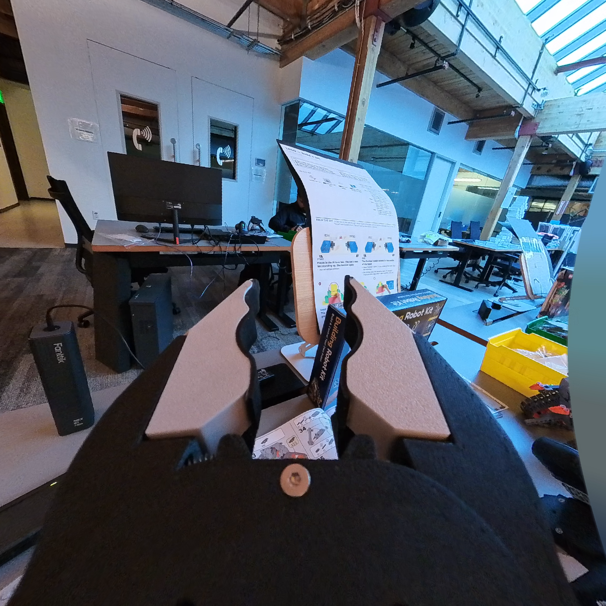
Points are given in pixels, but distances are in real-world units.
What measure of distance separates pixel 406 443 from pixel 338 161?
0.716 m

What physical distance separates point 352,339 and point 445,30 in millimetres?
4900

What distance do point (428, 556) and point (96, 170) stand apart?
463.4 centimetres

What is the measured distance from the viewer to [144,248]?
1.324 meters

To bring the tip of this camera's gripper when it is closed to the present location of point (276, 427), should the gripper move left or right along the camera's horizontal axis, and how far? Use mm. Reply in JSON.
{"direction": "left", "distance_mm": 49}

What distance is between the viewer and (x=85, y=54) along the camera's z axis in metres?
2.898

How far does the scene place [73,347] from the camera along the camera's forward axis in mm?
363

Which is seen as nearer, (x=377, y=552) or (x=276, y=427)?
(x=377, y=552)

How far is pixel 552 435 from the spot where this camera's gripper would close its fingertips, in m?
0.719

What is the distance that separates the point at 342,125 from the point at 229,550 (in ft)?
17.511

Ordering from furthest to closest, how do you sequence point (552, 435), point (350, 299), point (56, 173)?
point (56, 173) > point (552, 435) > point (350, 299)

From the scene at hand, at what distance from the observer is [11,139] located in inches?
179.14

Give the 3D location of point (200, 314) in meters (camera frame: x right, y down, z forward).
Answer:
(-0.919, 0.101, 2.281)

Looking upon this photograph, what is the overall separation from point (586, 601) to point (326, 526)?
0.396m

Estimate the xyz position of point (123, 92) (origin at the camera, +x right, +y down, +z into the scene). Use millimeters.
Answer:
(-2248, -2634, 3179)

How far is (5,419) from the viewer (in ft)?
1.350

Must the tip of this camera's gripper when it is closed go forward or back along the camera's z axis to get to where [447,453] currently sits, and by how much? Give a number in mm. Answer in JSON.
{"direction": "back", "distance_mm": 95}

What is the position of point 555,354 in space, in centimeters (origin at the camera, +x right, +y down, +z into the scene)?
(72.4, 14.7, 72.9)

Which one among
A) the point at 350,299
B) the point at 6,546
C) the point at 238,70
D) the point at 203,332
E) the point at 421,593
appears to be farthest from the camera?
the point at 238,70

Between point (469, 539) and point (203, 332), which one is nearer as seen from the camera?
point (469, 539)

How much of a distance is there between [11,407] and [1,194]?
5.974 m

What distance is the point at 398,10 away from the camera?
2.509 metres

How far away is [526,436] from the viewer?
1.746 feet

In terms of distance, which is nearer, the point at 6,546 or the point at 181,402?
the point at 181,402

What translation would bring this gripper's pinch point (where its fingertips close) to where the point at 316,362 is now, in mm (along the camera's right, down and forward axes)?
(26, 132, 349)

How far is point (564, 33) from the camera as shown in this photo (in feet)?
14.314

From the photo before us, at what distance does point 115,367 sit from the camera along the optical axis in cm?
149.9
